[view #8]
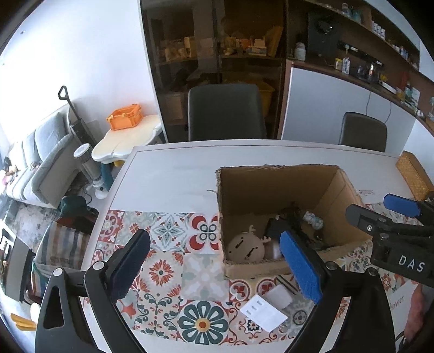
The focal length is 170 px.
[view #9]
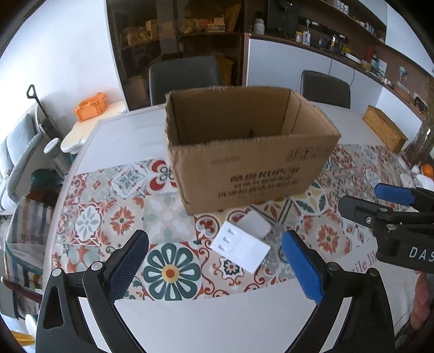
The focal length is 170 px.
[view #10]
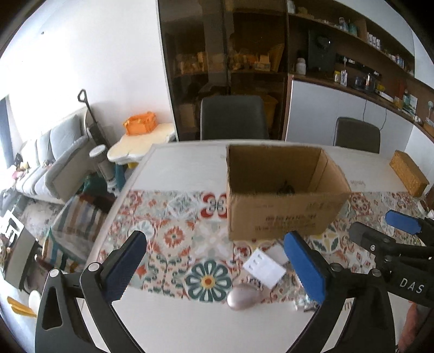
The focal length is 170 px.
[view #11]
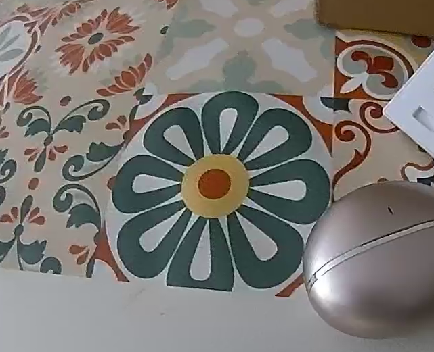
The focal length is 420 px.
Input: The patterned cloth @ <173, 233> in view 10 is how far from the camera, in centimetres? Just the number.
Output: 37.9
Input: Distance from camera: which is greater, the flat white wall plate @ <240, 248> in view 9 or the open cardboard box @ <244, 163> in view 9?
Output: flat white wall plate
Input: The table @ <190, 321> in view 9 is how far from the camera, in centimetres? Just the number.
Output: 17.6
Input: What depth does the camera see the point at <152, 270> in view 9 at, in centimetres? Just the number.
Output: 22.1
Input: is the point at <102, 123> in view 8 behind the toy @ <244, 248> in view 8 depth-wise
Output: Yes
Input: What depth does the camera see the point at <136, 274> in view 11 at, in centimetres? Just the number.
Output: 15.7
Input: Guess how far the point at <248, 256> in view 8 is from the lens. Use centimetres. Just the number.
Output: 26.9
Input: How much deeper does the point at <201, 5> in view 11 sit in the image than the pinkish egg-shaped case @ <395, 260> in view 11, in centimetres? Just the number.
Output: 12.3
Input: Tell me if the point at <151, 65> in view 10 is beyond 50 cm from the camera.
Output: Yes
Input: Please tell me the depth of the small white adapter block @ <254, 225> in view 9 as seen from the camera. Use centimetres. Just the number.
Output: 23.6
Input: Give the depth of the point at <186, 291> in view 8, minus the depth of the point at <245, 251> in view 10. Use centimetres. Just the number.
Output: -7.3
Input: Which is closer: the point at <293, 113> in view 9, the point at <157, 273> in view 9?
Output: point at <157, 273> in view 9
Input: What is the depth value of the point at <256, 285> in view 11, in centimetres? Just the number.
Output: 14.6
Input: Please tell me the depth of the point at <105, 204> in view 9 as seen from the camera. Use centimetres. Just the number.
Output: 29.2
